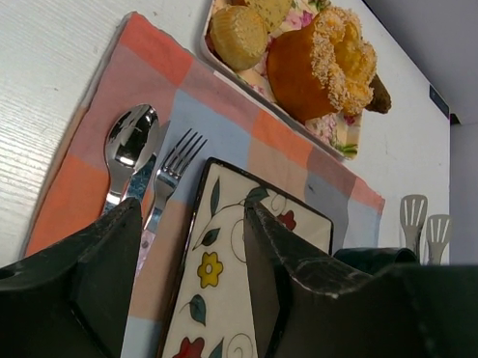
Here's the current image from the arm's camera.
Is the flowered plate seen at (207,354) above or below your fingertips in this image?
below
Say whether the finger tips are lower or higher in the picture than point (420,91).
lower
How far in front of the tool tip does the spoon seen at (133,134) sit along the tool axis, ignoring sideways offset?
about 13.1 centimetres
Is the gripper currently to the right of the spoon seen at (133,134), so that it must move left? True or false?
true
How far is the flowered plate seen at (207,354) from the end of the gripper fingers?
about 24.5 centimetres
